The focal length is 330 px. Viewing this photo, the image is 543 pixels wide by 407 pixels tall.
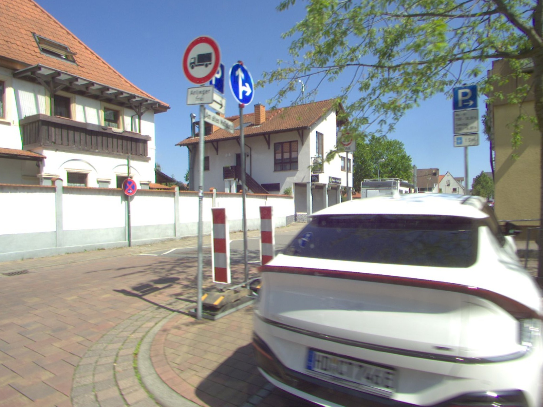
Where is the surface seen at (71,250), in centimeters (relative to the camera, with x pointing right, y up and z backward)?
(-629, -143, -1083)

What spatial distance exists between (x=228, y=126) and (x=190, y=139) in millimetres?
27513

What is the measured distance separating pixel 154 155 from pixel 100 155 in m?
4.10

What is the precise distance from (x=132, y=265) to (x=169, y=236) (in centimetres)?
534

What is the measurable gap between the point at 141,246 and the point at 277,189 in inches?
610

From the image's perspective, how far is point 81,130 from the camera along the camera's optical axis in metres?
13.8

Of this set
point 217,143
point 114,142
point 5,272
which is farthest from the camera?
point 217,143

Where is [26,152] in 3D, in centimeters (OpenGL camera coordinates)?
(-907, 183, -1294)

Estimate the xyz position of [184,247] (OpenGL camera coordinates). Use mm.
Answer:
(-3135, -1559, -12290)

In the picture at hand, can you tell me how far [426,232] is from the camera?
2091mm

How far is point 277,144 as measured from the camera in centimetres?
2682

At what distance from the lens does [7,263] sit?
9.22 metres

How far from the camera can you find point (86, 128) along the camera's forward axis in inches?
544

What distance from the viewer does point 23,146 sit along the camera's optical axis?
13.5 meters

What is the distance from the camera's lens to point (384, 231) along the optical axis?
7.43 ft

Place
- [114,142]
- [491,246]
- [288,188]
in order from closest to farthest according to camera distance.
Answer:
[491,246] → [114,142] → [288,188]

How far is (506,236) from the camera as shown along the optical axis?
297 centimetres

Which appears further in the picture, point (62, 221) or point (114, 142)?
point (114, 142)

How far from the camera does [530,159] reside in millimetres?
9959

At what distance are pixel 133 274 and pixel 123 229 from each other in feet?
18.3

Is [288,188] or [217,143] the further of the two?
[217,143]

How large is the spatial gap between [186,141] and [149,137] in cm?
1513

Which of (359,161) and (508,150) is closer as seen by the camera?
(508,150)
